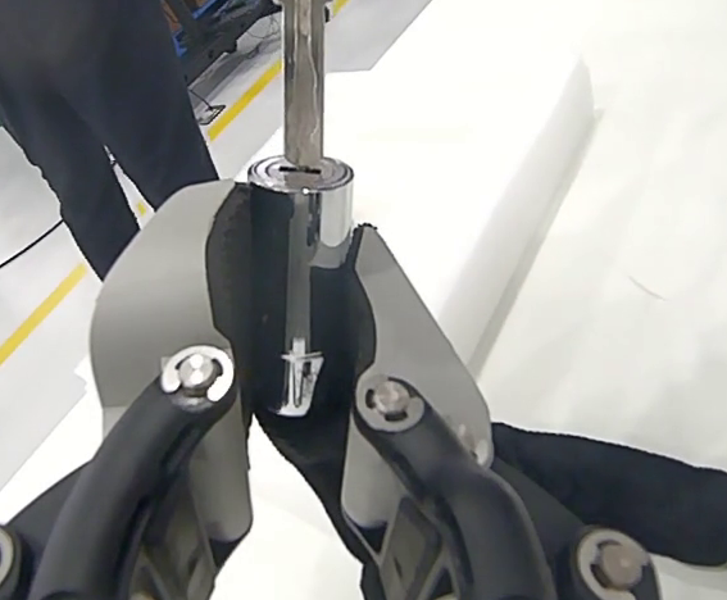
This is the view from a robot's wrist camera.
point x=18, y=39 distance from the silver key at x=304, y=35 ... 86.3 cm
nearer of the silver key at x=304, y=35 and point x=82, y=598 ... point x=82, y=598
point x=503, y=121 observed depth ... 36.3 cm
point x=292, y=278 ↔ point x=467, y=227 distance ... 21.8 cm
